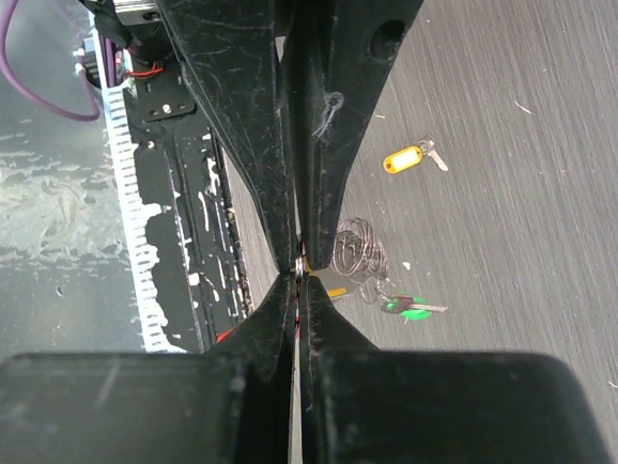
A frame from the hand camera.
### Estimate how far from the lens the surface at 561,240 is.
about 19.7 in

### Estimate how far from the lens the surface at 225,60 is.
about 3.1 in

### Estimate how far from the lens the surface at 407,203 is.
about 20.0 in

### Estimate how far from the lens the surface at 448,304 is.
about 19.6 in

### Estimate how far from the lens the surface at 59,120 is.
about 20.8 in

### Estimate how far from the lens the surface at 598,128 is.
about 20.0 in

